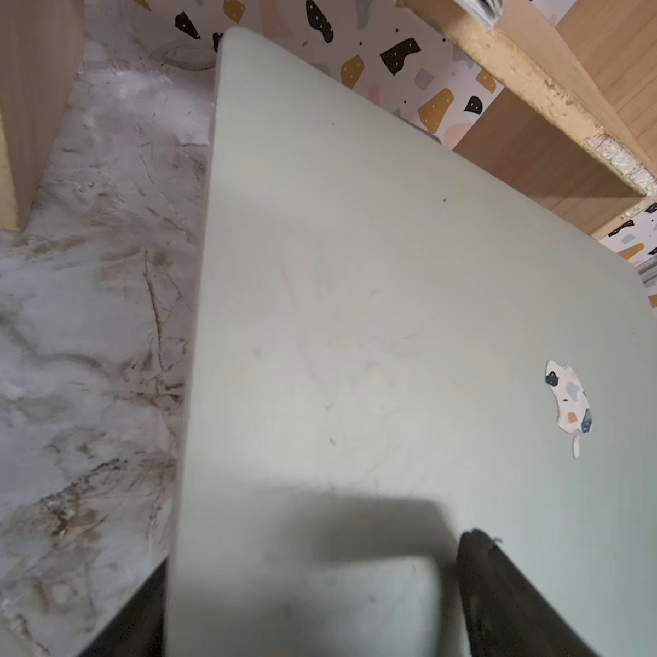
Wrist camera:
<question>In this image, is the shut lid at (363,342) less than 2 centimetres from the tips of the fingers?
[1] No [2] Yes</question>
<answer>1</answer>
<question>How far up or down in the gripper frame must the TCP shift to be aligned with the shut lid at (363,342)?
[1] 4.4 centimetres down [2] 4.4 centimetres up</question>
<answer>2</answer>
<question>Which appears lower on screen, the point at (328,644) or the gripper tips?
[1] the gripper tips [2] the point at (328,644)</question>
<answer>2</answer>
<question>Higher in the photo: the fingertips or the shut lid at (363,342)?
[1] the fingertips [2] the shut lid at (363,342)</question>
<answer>2</answer>
